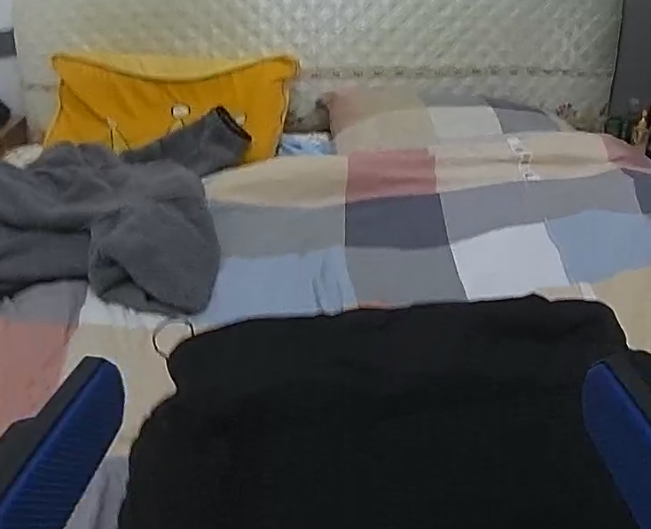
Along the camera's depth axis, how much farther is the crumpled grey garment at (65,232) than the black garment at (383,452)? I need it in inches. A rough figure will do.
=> Just about 17 inches.
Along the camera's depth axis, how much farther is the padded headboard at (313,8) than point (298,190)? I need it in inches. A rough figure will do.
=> Just about 10 inches.
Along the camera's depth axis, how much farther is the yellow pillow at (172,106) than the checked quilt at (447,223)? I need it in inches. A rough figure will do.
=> Just about 11 inches.
